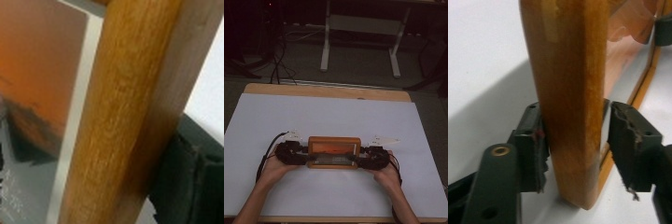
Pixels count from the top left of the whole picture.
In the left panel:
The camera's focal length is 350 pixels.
Say which is more distant from the camera: point column 107, row 91 or point column 20, row 179.
Options: point column 107, row 91 | point column 20, row 179
=> point column 20, row 179
How much distance separates the camera from point column 129, row 174?
Options: 74 mm | 125 mm
=> 74 mm
Not the pixel distance, the real one: how far is point column 121, row 70 from point column 75, row 122?
=> 18 mm.
Tell me how far into the scene point column 124, row 195 sits, measured from the camera.
Options: 127 mm | 77 mm
=> 77 mm
Estimate how far point column 107, row 91 lies from point column 62, row 222 in the physical scene.
Options: 24 mm | 16 mm | 36 mm
=> 36 mm
Are the camera and point column 121, row 70 separated by more than 100 mm?
Options: No | Yes
=> No
